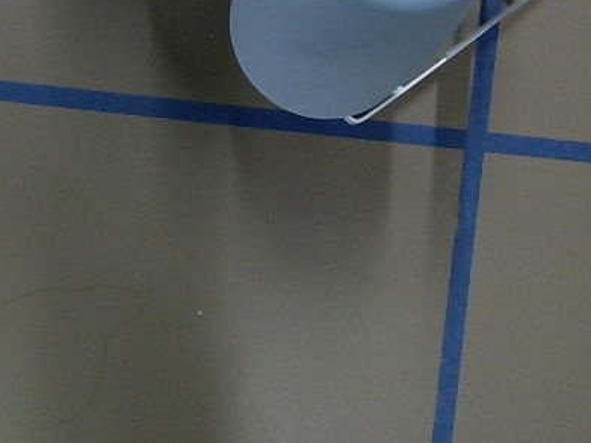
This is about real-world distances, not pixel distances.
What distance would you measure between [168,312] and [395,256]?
115 millimetres

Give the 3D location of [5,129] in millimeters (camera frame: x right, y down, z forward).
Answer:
(-141, -45, 334)

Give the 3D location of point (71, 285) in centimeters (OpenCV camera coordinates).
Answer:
(-10.9, 3.1, 34.3)

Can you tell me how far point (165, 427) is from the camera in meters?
0.350

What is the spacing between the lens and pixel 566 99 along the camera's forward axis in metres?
0.342

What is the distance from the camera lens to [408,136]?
1.117 feet

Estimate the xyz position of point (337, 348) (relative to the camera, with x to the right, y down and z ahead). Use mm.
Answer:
(21, 62, 349)

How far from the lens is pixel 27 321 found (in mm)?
343

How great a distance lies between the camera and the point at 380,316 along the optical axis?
0.349 m

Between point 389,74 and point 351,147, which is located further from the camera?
point 351,147

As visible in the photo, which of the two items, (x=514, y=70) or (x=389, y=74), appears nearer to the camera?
(x=389, y=74)

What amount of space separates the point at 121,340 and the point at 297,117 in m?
0.139

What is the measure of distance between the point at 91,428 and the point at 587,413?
9.66 inches

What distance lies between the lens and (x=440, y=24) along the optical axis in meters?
0.200

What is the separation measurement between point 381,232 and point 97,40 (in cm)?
16.7

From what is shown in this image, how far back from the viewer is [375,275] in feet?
1.139

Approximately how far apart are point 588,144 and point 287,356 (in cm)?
18.2

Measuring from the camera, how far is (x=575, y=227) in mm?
348

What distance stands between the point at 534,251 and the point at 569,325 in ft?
0.134

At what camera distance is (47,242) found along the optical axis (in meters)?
0.340
